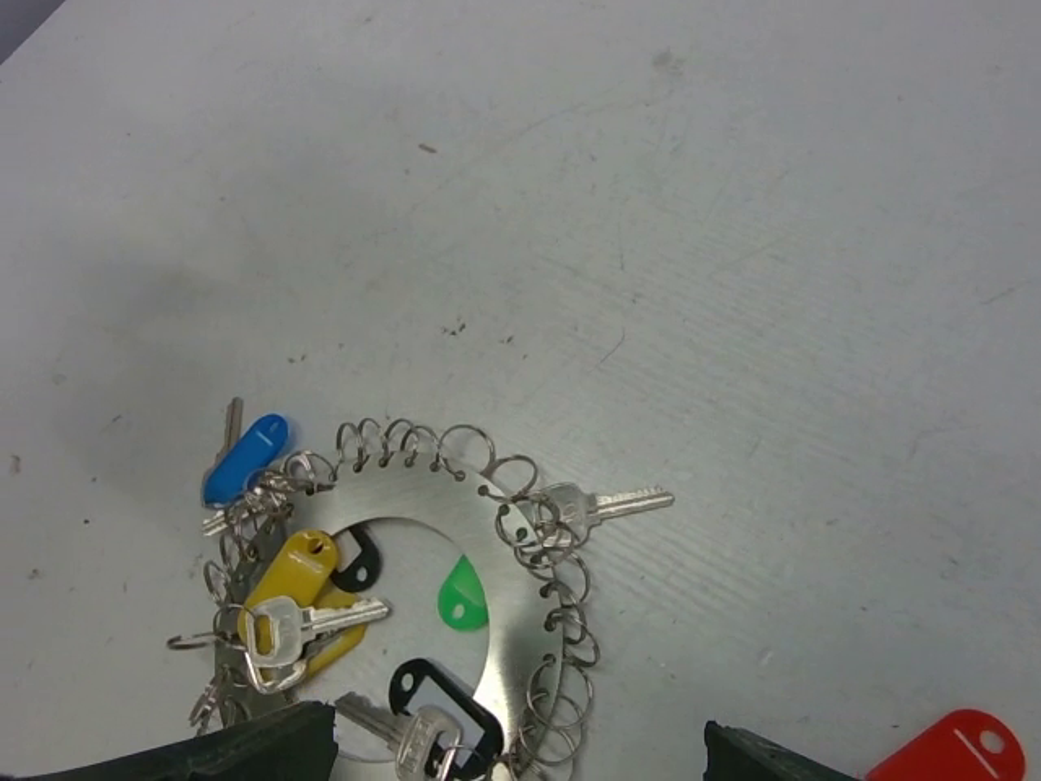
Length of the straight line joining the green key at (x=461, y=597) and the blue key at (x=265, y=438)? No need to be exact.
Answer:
11 centimeters
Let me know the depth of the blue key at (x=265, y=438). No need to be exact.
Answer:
27 centimeters
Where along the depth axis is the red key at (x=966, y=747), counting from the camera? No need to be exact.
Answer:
17 centimeters
